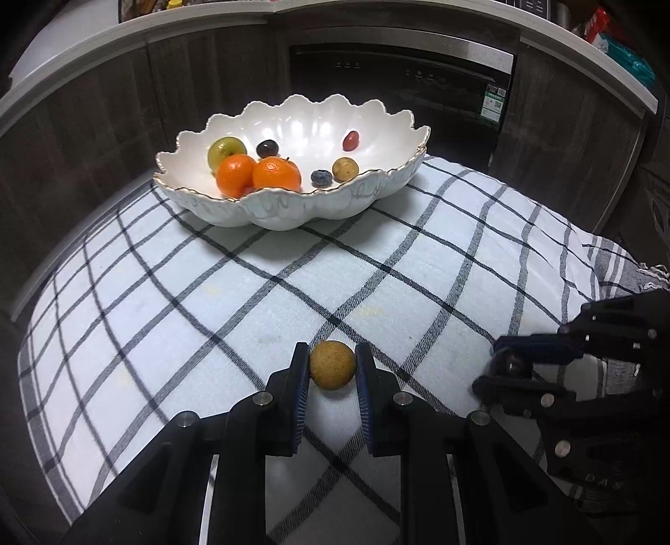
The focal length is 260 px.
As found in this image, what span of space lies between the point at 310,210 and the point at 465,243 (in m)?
0.140

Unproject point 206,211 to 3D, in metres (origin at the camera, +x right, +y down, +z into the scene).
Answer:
(-0.089, -0.053, 0.162)

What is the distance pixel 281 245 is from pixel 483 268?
170mm

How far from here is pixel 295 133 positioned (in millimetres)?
319

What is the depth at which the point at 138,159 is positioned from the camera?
1.345 ft

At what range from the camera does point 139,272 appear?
18.8 centimetres

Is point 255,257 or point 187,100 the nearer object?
point 255,257

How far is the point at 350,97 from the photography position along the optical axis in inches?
21.47

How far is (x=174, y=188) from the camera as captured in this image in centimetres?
18.6

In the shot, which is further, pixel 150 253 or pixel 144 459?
pixel 150 253

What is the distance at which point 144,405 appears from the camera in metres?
0.120

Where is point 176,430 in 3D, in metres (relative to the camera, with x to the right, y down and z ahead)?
(-0.048, 0.044, 0.060)

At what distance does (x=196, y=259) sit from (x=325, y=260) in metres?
0.111

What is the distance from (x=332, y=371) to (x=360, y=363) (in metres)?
0.013

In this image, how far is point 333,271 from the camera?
7.45 inches

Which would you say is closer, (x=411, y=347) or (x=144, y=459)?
(x=144, y=459)

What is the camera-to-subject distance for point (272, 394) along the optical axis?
0.084m

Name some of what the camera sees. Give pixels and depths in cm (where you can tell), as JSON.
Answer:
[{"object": "countertop", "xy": [586, 54]}, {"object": "green apple", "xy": [226, 151], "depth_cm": 24.1}, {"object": "small tan round fruit", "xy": [332, 370], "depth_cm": 10.7}, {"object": "checked cloth", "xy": [209, 302], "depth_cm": 17.1}, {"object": "white scalloped bowl", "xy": [272, 209], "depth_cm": 15.3}, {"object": "black oven", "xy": [402, 84], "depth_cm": 44.6}]
